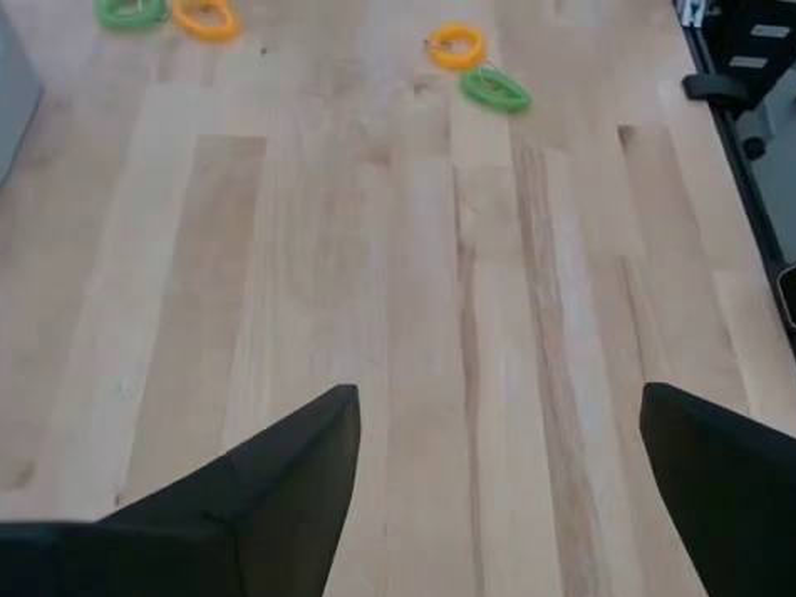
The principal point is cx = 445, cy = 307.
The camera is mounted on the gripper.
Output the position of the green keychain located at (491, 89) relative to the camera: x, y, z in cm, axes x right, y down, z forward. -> [3.9, -17.9, 44.6]
